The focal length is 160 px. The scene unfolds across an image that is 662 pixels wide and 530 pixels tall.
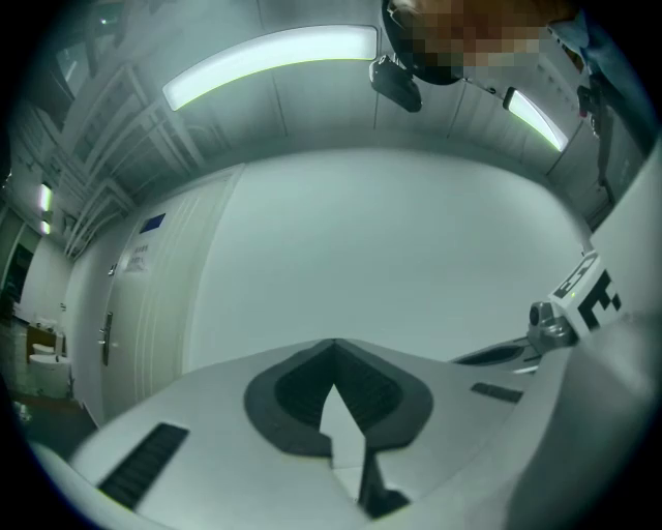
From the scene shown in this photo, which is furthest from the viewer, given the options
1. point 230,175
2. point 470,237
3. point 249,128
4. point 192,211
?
point 249,128

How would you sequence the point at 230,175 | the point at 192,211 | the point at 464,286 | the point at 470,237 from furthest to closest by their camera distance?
the point at 230,175, the point at 192,211, the point at 470,237, the point at 464,286

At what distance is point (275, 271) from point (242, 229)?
24.9cm

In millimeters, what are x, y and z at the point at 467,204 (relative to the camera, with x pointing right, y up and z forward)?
(642, 281, 582)

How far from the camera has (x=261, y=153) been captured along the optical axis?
83.1cm

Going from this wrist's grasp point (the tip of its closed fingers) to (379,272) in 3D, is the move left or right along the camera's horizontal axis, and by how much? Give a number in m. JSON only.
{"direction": "right", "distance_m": 0.132}

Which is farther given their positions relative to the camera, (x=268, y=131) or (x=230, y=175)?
(x=268, y=131)

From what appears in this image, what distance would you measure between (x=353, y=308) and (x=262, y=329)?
0.261m

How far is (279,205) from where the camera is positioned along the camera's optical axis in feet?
1.957

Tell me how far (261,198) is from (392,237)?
568 millimetres

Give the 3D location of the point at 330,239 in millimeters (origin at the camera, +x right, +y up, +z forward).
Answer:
(-6, 78, 513)

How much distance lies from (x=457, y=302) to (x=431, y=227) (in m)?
0.288

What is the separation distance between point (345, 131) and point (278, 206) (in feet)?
2.743

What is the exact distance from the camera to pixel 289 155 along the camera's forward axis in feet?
2.566

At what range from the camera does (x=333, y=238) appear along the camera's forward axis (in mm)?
515

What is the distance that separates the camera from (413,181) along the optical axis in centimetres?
64.3

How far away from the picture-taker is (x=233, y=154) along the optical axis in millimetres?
875

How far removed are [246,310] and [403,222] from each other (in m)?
0.606

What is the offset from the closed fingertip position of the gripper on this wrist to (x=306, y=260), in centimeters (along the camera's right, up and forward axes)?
(-8.8, 6.2, 37.4)

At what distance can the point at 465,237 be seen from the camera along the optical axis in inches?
19.77

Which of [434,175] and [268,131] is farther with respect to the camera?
[268,131]

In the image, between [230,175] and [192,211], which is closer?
[192,211]

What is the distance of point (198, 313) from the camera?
0.413 m

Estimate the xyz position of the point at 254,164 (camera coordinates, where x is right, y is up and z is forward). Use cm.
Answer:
(-45.4, 58.3, 77.2)

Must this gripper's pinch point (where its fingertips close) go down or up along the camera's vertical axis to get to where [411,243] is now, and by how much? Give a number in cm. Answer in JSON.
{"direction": "up", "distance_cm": 12.0}

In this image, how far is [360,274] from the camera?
457 mm

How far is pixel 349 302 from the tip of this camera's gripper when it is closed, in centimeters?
31.9
